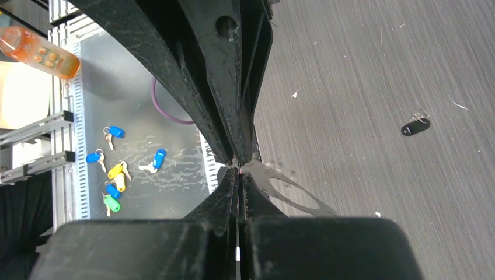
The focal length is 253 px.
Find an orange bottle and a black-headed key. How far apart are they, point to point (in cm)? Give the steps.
Orange bottle: at (37, 53), depth ~ 61.4 cm
Black-headed key: at (415, 126), depth ~ 45.9 cm
Gap in the image plane ~ 84.5 cm
Depth gap = 61.4 - 45.9 = 15.5 cm
Total distance = sqrt(gap in the image plane**2 + depth gap**2) = sqrt(84.5**2 + 15.5**2) = 85.9 cm
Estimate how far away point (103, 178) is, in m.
0.641
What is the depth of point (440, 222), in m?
0.427
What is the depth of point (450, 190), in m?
0.429
